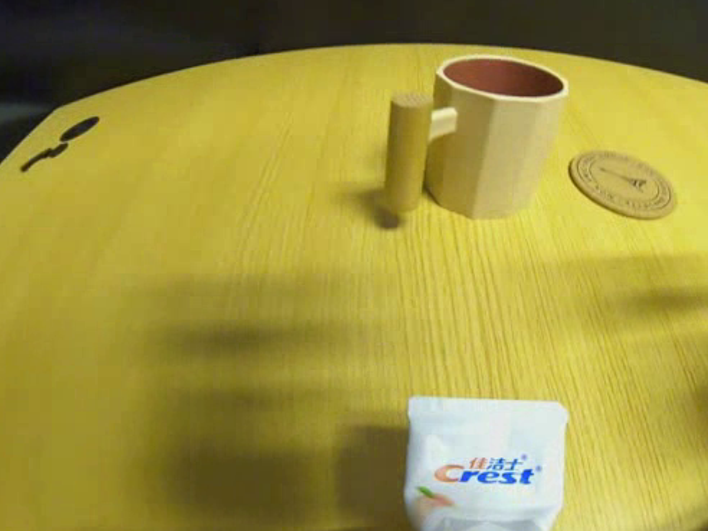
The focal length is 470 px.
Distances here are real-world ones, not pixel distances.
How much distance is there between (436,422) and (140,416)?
0.542 ft

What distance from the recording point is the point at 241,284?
26.6cm

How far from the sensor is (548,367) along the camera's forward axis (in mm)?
207

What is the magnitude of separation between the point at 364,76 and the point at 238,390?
1.306 ft

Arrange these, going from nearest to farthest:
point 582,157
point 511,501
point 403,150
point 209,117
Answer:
point 511,501 → point 403,150 → point 582,157 → point 209,117

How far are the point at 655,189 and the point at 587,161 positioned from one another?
6.1 cm

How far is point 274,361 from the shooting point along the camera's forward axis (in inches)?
8.90

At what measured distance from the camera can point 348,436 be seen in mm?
193

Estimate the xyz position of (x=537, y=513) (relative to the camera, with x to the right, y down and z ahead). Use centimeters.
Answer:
(4.8, 7.7, 10.2)

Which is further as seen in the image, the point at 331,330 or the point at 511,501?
the point at 331,330

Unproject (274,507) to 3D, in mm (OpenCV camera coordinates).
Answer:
(-41, 113, 173)

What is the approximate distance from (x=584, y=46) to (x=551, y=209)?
0.412m

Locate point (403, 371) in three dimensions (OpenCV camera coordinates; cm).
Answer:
(2.3, 5.8, 21.4)

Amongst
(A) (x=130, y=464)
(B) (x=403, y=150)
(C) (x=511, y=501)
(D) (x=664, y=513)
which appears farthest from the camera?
(B) (x=403, y=150)

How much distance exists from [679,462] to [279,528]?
0.634 ft

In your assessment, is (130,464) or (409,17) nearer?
(130,464)

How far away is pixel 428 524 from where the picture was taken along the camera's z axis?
4.28 inches

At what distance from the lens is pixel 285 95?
44.8 cm

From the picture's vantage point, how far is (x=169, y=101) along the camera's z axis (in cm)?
48.1

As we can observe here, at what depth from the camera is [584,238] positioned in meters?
0.273

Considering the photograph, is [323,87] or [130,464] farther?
[323,87]

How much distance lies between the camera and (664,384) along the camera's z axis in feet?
0.628

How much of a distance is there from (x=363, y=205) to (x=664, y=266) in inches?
8.06
